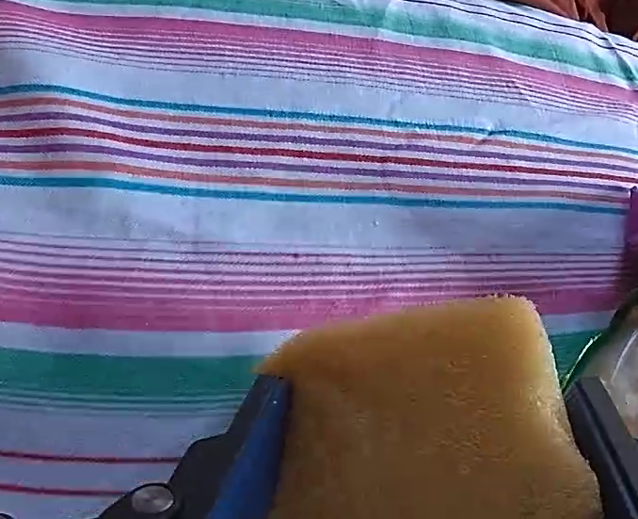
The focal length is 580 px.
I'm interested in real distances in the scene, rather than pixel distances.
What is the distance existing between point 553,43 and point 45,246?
0.23 metres

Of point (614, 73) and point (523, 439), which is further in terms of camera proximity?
point (614, 73)

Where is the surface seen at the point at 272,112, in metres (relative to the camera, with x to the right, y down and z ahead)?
(-0.016, -0.046, 0.179)

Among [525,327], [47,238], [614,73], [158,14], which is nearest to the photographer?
[525,327]

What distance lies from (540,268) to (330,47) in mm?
107

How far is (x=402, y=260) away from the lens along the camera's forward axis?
168 mm

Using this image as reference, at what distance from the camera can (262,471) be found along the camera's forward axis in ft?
0.32

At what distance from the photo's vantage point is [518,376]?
0.315 ft

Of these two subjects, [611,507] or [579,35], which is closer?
[611,507]

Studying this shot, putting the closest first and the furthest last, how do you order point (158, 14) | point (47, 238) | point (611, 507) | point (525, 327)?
point (611, 507)
point (525, 327)
point (47, 238)
point (158, 14)

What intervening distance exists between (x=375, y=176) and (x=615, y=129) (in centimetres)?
12.2

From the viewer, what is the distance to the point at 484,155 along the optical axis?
7.66 inches

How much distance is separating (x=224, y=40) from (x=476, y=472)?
0.16 m

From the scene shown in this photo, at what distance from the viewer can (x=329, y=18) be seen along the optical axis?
0.20 m

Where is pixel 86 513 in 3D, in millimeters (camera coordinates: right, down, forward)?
(-56, 58, 117)

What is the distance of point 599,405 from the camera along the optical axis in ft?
0.31

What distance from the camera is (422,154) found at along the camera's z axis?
7.38 inches

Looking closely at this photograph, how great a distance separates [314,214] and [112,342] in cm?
6.8

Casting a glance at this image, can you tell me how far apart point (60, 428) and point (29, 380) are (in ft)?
0.04

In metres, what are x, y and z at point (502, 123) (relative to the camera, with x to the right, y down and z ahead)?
(0.068, -0.051, 0.204)

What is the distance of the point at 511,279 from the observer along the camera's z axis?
0.17 metres

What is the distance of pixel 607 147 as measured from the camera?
0.22 meters

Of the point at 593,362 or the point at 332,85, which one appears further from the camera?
the point at 332,85
